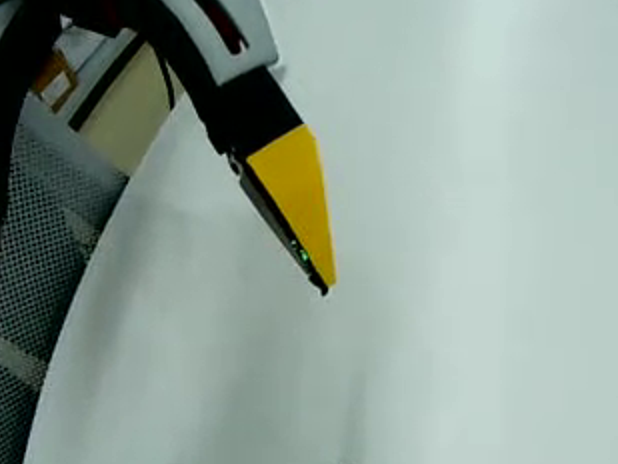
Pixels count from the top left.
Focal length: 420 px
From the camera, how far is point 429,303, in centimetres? It's 22.1 centimetres away.
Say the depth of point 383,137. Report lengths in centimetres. Roughly 28.1 centimetres from the viewpoint.
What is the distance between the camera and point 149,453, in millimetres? Point 149,453 sits about 197 millimetres away.
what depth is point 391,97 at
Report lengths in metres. It's about 0.300 metres away.
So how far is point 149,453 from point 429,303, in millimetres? About 177 millimetres, straight-line.
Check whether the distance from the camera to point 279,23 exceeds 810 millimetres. nope
